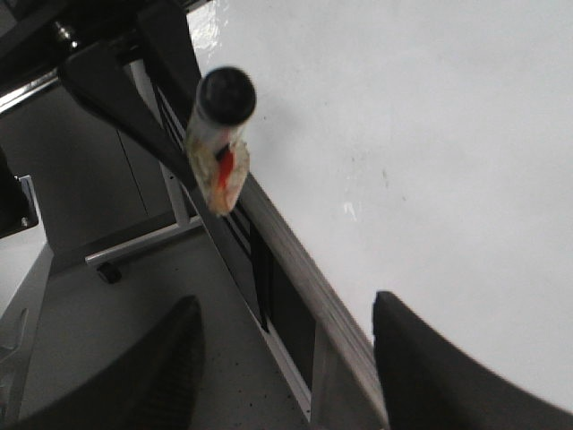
Find: distance between gripper tips and the whiteboard at (430, 134). Report lengths in inches. Answer: 6.9
